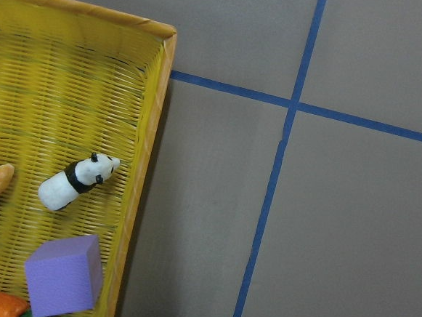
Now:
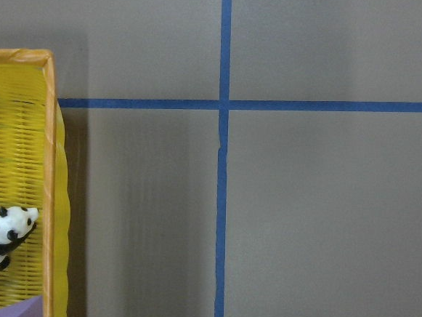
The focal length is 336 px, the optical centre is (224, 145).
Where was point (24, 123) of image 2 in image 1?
[114, 79]
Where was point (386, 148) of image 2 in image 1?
[412, 170]
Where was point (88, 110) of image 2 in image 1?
[174, 81]
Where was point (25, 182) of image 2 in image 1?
[103, 132]
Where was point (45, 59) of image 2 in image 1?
[171, 34]
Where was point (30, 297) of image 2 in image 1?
[85, 234]
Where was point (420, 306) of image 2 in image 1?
[406, 297]
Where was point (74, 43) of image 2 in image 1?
[174, 17]
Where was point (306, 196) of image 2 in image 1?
[342, 195]
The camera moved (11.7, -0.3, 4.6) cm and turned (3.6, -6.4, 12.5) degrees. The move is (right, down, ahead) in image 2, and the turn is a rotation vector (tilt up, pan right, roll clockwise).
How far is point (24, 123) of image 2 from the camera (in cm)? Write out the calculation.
Match in image 1: (114, 79)
Lens distortion: small
Corrected for the turn = (114, 79) rotated by (-3.6, 6.4, -12.5) degrees = (146, 123)
Parallax in x = 146 − 24 = 122 px
Pixels from centre = 146 − 224 = -78 px
Depth = (focal length × move right − pixels from centre × move ahead) / parallax = (336 × 11.7 − (-78) × 4.6) / 122 = (3931.2 − (-358.8)) / 122 = 4290 / 122 = 35.2 cm
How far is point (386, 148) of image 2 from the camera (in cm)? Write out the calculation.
Match in image 1: (412, 170)
Lens distortion: small
Corrected for the turn = (412, 170) rotated by (-3.6, 6.4, -12.5) degrees = (469, 145)
Parallax in x = 469 − 386 = 83 px
Pixels from centre = 469 − 224 = 245 px
Depth = (focal length × move right − pixels from centre × move ahead) / parallax = (336 × 11.7 − 245 × 4.6) / 83 = (3931.2 − 1127) / 83 = 2804.2 / 83 = 33.8 cm
